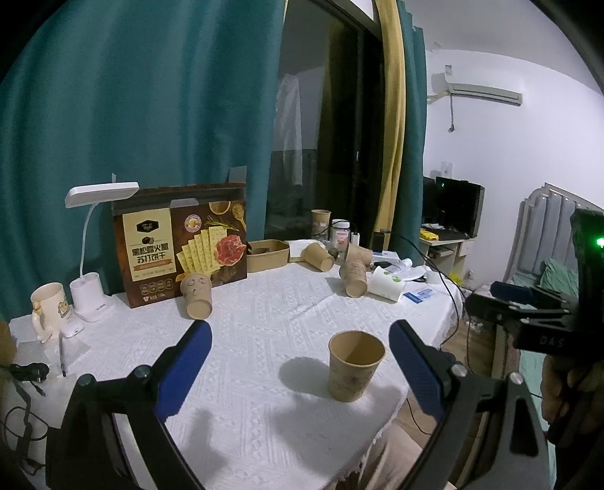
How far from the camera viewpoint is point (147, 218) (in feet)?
1.320

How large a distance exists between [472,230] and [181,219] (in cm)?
195.3

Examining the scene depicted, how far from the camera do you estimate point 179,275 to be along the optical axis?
1.602 feet

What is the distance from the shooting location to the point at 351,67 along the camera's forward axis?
41.67 inches

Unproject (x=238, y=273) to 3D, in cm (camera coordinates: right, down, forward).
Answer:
(-16.1, 4.3, 60.4)

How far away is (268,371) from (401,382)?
209 mm

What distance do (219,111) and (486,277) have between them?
2.400 metres

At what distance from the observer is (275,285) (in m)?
0.595

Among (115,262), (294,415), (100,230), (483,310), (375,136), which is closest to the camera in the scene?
(483,310)

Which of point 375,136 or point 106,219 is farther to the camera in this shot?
point 375,136

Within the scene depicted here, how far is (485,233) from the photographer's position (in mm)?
1610

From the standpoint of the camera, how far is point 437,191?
1.709 m

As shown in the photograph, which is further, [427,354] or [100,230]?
[100,230]

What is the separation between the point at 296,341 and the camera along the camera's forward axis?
397 mm

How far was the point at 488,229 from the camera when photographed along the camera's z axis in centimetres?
158.5

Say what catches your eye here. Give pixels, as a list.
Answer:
- brown paper cup (355,364)

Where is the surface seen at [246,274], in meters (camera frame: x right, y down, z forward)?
(-0.150, 0.049, 0.653)

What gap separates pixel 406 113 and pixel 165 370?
141.3 centimetres
